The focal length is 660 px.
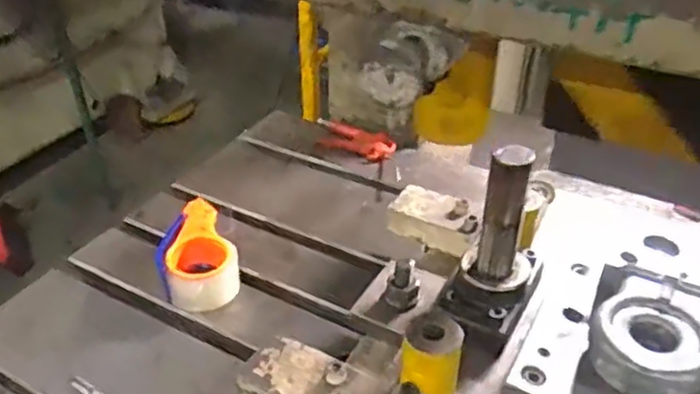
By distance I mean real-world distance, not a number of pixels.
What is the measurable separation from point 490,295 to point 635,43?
0.406 meters

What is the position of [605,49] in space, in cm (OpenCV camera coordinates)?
(11.5, -6.6, 30.2)

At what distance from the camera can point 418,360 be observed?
23.34 inches

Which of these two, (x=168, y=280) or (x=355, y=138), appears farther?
(x=355, y=138)

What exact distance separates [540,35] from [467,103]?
0.377ft

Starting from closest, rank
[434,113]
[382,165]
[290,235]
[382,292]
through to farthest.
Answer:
1. [434,113]
2. [382,292]
3. [290,235]
4. [382,165]

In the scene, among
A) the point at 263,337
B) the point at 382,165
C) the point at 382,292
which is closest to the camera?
the point at 382,292

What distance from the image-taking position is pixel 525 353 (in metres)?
0.613

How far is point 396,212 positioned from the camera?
0.882m

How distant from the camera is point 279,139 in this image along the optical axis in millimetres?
1176

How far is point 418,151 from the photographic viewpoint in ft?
3.778

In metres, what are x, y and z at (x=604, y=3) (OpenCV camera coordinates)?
(0.111, -0.084, 0.293)

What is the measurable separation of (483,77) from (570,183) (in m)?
1.188

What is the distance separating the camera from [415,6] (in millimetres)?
343

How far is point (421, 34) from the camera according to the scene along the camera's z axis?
1.137 ft

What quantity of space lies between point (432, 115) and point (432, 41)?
0.099 meters

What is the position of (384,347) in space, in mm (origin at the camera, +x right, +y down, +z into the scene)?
(35, 156, 687)

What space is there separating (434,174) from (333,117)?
0.223 meters

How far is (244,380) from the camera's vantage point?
0.643 metres

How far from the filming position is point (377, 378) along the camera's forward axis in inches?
24.93

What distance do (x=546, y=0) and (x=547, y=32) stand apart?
0.014 meters

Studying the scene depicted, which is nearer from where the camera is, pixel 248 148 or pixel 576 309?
pixel 576 309

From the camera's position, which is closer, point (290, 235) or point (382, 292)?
point (382, 292)
